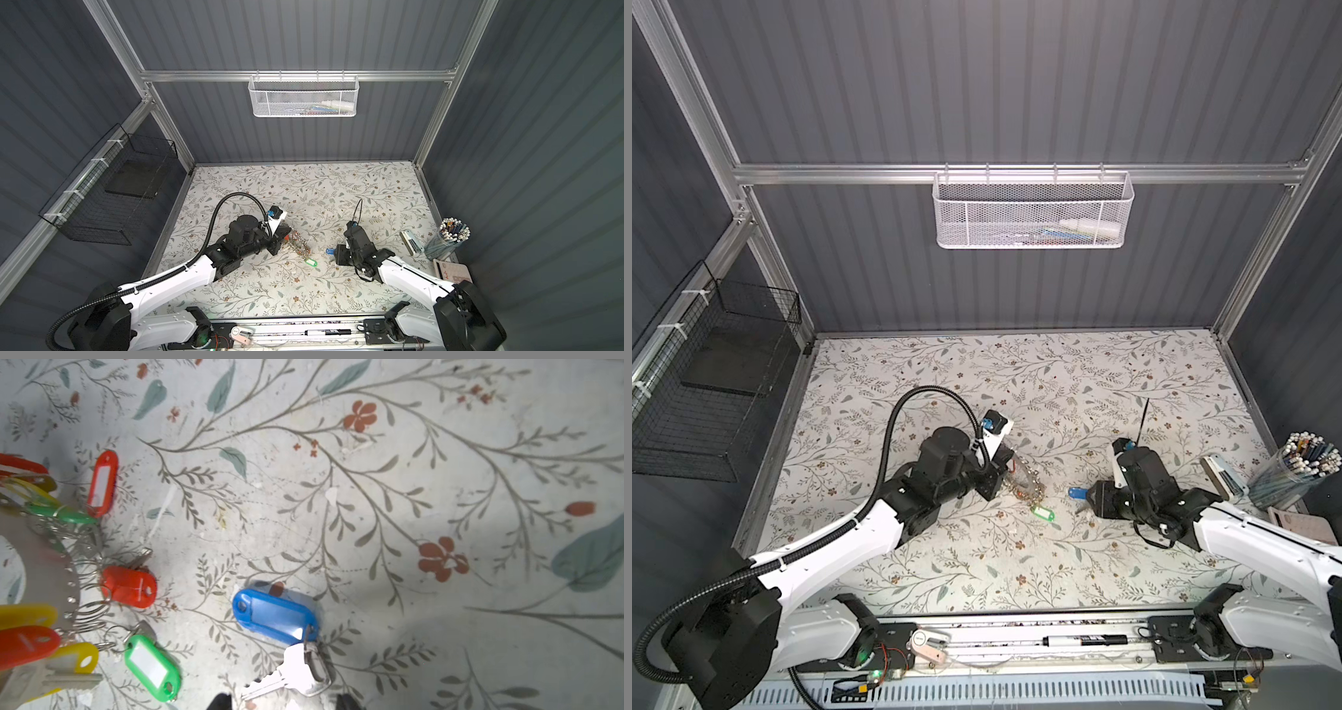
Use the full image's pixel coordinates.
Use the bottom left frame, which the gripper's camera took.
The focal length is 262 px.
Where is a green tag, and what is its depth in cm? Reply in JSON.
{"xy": [151, 669], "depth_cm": 16.4}
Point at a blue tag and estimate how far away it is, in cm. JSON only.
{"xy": [273, 620], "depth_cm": 13.5}
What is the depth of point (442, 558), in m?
0.114
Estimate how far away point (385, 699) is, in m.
0.119
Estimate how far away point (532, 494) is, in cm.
10.5
